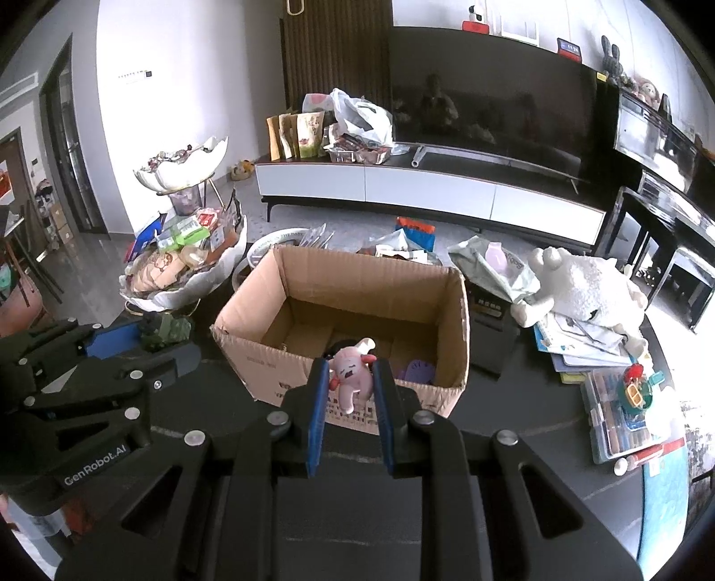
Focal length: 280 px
Which is at less depth: the point at (x=299, y=159) or the point at (x=174, y=350)?
=> the point at (x=174, y=350)
what depth is the point at (x=275, y=220) at
=> 1688 mm
Where in the image can you see the TV?
=> (x=486, y=84)
Find a white plush toy and give the pixel.
=> (x=585, y=286)
camera to the box seen at (x=250, y=313) distance pls
=> 297 mm
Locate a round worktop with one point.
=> round worktop not found
